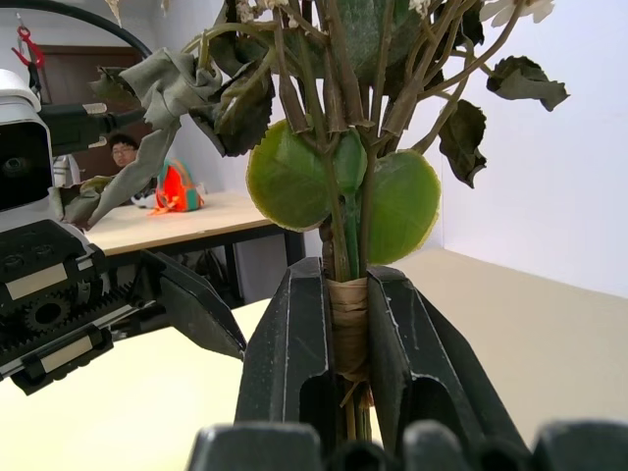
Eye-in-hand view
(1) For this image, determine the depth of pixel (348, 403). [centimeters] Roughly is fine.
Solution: ~9 cm.
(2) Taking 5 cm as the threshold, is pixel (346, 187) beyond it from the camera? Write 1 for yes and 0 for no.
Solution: 1
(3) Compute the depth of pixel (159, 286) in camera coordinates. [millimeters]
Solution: ~160 mm.
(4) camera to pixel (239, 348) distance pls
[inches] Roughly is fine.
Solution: ~5 in.
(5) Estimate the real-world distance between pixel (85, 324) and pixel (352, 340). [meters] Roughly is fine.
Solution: ~0.12 m.
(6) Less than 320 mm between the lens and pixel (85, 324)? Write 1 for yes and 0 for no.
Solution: 1
